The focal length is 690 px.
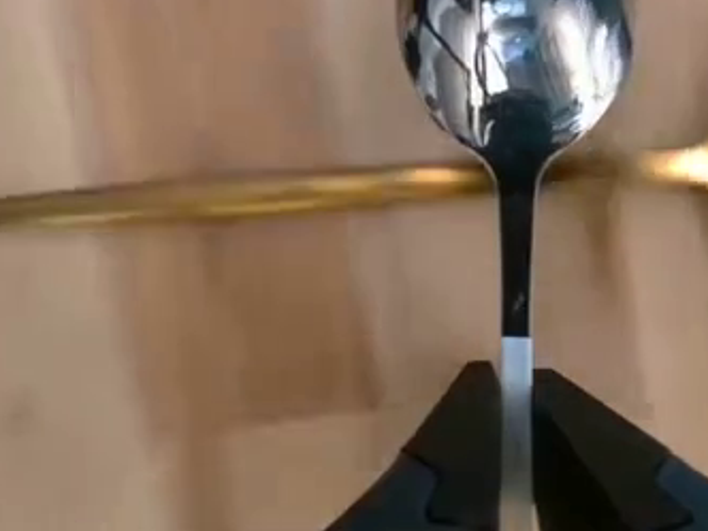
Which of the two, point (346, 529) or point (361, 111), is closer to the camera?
point (346, 529)

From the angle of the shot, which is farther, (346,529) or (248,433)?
(248,433)

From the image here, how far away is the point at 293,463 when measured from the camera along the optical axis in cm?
12.5

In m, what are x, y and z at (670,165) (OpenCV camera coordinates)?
(0.051, -0.016, 0.105)

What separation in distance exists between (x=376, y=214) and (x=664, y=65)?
0.054m

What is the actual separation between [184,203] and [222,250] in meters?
0.011

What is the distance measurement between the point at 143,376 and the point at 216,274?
2.3 centimetres

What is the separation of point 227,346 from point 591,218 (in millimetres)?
67

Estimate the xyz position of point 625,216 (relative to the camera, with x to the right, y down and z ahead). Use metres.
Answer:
(0.045, -0.008, 0.109)

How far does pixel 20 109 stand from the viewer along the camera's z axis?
0.134 metres

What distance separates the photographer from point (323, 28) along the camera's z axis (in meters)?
0.120

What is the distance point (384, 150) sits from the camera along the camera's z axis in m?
0.118

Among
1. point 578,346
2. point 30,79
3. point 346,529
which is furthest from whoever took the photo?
point 30,79

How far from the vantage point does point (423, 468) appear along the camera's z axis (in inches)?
2.75

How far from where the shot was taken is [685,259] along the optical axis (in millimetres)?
107

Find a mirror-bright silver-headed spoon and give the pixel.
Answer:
[512,20]

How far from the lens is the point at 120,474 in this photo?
13.3cm

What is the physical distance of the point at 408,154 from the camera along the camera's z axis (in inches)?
4.62
